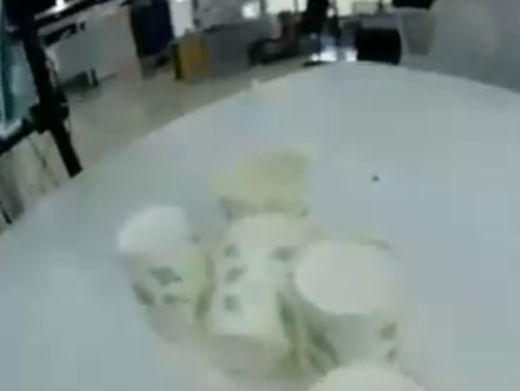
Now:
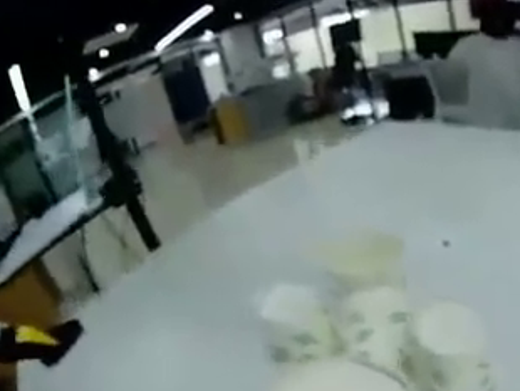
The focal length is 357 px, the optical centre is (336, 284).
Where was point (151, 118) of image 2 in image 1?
[113, 50]
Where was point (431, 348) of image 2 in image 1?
[313, 301]
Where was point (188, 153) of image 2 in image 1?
[145, 87]
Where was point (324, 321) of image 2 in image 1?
[195, 253]
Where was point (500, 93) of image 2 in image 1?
[470, 43]
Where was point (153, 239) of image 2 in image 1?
[76, 165]
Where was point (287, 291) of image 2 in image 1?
[158, 214]
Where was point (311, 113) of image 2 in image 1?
[274, 55]
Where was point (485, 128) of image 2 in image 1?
[448, 77]
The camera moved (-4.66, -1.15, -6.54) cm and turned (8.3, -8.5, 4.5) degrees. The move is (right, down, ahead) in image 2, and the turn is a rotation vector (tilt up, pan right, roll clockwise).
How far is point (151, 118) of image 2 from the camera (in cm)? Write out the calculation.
Same point in image 1: (113, 50)
Lens distortion: too large to triangulate
Estimated depth ≈ 464.5 cm
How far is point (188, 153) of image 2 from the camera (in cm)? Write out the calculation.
Same point in image 1: (145, 87)
Lens distortion: too large to triangulate
Estimated depth ≈ 499.1 cm
